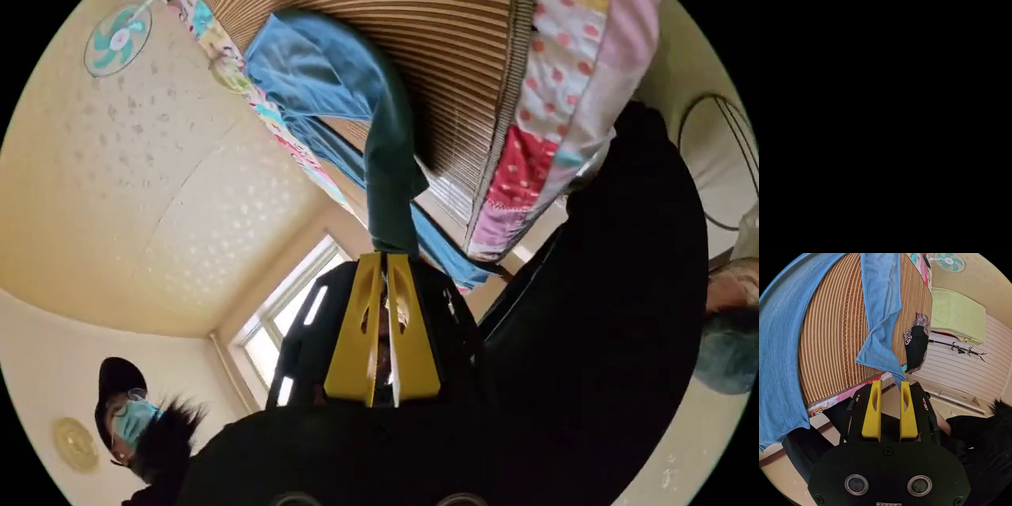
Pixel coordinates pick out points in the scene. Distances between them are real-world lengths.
Tell me how far it is between the point at 886,333 and the point at 844,397. Reply in plain English.
Looks like 12.7 in.
closer to camera: the point at 886,333 or the point at 844,397? Reply in plain English.
Pretty sure it's the point at 844,397.
Does the point at 877,377 lie beyond 30 in of the camera?
No.
What depth would a depth sensor at the camera report for the point at 869,334? Reply in plain English.
About 11.7 in.
Need depth of the point at 890,332 from the camera. Reply in plain English.
About 15.6 in.
For this image, is the point at 892,339 less than 29 in away from the camera?
Yes.
depth of the point at 890,328
Reply in plain English.
The depth is 15.1 in.
